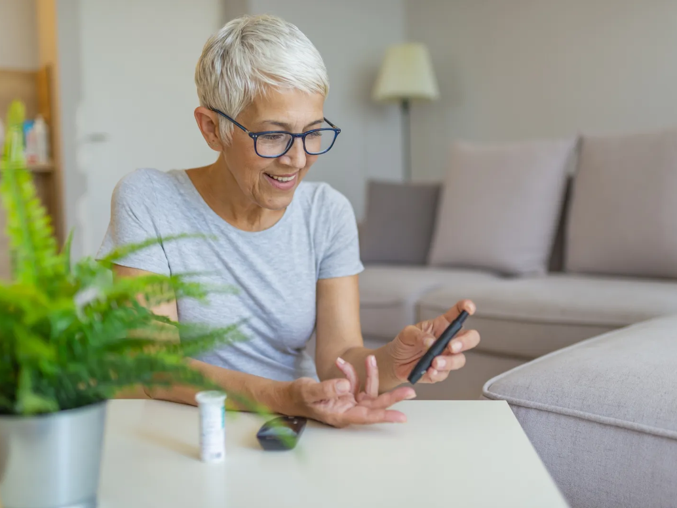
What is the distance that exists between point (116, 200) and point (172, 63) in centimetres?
313

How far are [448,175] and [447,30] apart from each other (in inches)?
55.6

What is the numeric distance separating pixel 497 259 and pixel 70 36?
8.70ft

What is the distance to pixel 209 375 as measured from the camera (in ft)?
3.08

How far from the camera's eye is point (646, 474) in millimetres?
911

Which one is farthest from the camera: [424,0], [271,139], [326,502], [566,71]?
[424,0]

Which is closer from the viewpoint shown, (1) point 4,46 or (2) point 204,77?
(2) point 204,77

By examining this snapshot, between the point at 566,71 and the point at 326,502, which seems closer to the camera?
the point at 326,502

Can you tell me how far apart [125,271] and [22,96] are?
11.7ft

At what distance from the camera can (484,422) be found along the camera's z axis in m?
0.81

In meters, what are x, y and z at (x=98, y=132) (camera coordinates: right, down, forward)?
(-1.35, -0.69, 3.80)

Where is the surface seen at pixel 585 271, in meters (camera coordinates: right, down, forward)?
(0.88, 0.06, 2.44)

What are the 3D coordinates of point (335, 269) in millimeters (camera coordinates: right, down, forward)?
(-6, 29, 1253)

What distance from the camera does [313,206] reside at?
1284 mm

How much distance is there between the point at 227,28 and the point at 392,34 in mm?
3267

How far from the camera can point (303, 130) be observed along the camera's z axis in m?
1.07

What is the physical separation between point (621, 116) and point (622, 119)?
0.02 m

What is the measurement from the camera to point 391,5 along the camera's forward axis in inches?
163

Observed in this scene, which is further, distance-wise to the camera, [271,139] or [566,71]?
[566,71]

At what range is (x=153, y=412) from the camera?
34.6 inches

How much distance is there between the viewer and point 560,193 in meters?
2.60

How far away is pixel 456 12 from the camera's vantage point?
3839 mm

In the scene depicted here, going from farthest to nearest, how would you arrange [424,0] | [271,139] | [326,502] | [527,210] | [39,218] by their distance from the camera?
1. [424,0]
2. [527,210]
3. [271,139]
4. [326,502]
5. [39,218]
